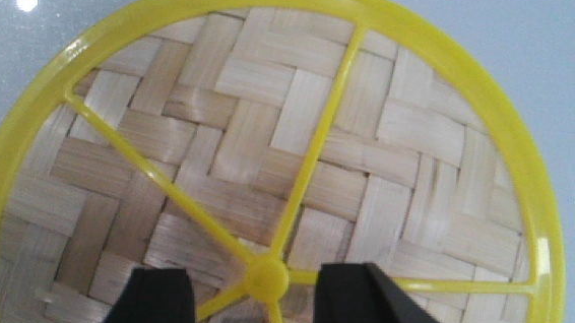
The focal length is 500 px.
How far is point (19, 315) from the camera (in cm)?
17.5
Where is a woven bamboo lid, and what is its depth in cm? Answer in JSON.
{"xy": [294, 126], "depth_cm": 17.3}
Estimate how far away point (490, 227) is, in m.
0.18
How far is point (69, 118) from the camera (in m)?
0.18
